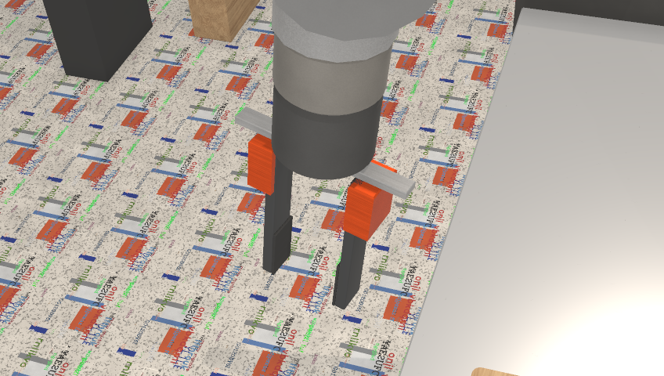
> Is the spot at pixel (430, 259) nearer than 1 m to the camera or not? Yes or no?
No.
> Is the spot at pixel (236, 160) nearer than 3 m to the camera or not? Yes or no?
Yes.
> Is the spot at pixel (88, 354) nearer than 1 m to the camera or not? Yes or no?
No.
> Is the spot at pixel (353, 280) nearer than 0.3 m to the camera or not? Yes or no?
No.
